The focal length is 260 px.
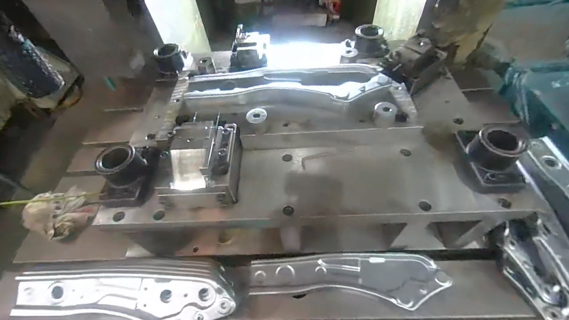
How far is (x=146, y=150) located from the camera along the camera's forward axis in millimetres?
538

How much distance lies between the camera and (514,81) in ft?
5.699

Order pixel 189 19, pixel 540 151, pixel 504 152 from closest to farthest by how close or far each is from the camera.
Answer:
pixel 504 152 < pixel 540 151 < pixel 189 19

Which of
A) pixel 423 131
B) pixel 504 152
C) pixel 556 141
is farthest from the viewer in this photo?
pixel 556 141

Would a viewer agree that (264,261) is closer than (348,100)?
No

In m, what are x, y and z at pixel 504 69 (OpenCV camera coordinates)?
(1.504, -0.617, 1.773)

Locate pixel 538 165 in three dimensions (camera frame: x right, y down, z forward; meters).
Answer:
(0.688, 0.015, 0.703)

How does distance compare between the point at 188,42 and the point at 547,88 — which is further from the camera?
the point at 547,88

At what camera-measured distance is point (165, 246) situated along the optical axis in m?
0.587

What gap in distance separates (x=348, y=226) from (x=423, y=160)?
0.221m

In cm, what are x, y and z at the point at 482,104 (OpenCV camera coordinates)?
(78.9, -22.3, 103.4)

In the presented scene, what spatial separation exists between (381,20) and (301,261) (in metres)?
1.182

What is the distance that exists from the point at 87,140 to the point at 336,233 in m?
0.883

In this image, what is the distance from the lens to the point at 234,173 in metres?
0.517

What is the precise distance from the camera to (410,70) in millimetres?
599

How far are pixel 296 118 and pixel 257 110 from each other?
87mm

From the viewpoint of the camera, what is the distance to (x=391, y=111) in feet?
1.618

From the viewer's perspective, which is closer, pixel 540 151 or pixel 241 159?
pixel 241 159

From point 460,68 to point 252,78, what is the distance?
35.72 inches

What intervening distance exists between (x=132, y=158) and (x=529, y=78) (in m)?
2.273

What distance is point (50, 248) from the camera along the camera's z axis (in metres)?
0.675

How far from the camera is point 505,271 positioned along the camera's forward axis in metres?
0.589

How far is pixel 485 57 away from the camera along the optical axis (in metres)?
1.388
